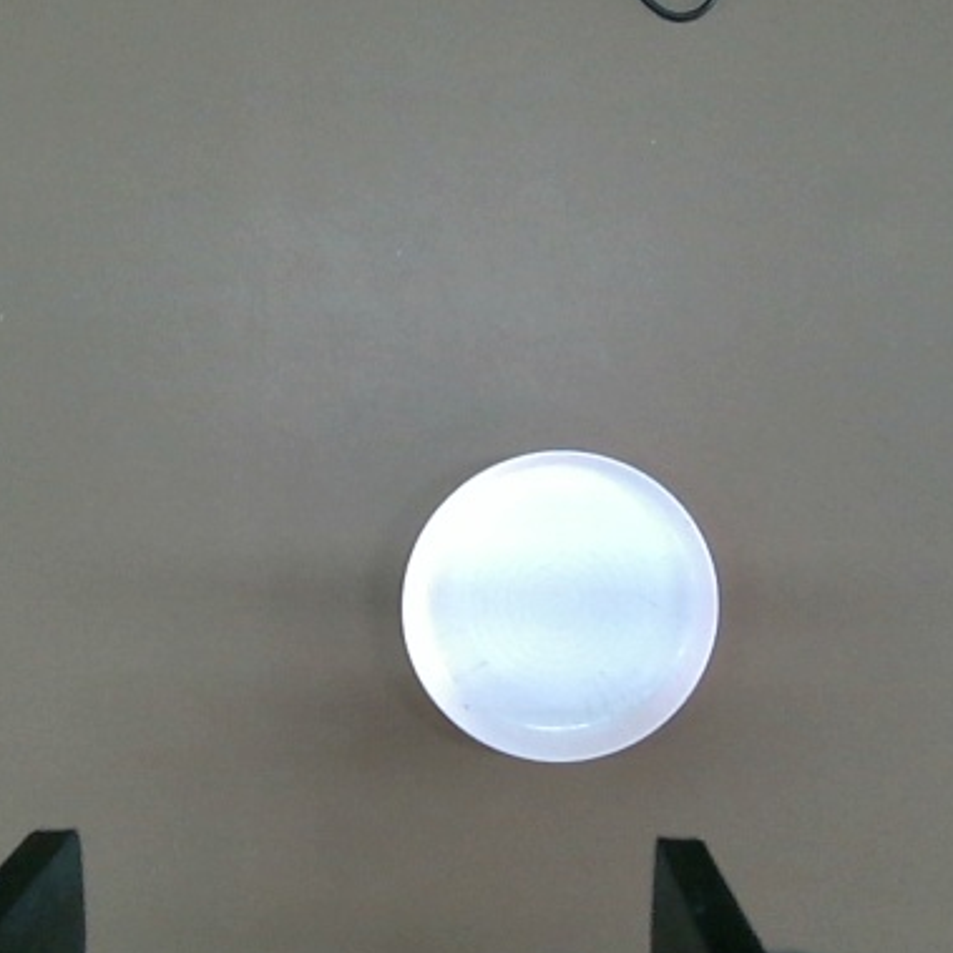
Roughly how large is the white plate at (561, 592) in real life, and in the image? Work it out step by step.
Physical size ≈ 18.4 cm
Opposite edges: (403, 605), (717, 605)
Size in the image = 717 - 403 = 314 px
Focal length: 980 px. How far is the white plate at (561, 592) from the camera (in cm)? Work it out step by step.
Distance = focal length × physical size / size in the image = 980 × 18.4 / 314 = 57.4 cm
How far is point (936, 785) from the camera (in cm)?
59.5
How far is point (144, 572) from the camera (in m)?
0.594
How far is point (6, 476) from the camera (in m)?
0.590
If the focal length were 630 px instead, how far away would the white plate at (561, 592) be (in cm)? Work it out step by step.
Distance = focal length × physical size / size in the image = 630 × 18.4 / 314 = 36.9 cm
